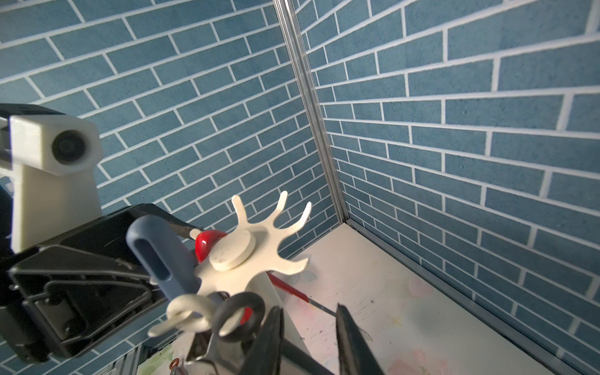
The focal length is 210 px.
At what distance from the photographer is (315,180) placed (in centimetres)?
71.6

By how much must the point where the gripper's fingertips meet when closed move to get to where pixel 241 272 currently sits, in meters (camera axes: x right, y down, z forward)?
(-0.039, -0.005, 0.038)

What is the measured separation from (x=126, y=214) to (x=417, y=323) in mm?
516

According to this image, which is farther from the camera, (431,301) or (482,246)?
(431,301)

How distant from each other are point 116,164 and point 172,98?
185 mm

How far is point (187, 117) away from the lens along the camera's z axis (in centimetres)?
50.3

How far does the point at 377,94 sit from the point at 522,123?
0.224 metres

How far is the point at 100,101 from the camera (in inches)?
16.89

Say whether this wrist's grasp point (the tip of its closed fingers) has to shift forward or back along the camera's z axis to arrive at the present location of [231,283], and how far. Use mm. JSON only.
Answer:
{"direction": "forward", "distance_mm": 32}

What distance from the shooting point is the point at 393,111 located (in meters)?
0.402

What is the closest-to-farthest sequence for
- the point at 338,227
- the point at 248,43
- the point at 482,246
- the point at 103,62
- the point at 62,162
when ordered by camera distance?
the point at 62,162, the point at 482,246, the point at 103,62, the point at 248,43, the point at 338,227

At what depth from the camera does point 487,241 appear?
14.12 inches

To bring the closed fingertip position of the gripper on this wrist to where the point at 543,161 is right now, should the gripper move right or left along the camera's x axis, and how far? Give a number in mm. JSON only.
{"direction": "right", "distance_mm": 286}

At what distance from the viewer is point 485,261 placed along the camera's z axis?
0.382 meters

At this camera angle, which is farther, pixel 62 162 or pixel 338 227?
pixel 338 227

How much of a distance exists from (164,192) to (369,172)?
0.526 m

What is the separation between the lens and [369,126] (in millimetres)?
475

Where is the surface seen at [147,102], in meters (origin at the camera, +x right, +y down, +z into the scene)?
(-0.342, -0.189, 0.463)

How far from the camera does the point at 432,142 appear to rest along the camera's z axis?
0.361 meters

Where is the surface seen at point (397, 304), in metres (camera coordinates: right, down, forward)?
(0.214, 0.231, 0.477)

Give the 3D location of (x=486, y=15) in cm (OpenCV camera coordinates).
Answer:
(20.6, -18.8, 23.7)

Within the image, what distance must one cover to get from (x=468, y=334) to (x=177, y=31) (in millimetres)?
811

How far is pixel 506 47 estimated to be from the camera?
9.26 inches

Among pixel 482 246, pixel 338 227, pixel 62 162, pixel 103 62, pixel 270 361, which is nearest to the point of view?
pixel 270 361

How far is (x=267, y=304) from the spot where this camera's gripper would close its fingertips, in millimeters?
68

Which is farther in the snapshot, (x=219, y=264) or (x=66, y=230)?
(x=66, y=230)

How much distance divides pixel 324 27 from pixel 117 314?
53.9 cm
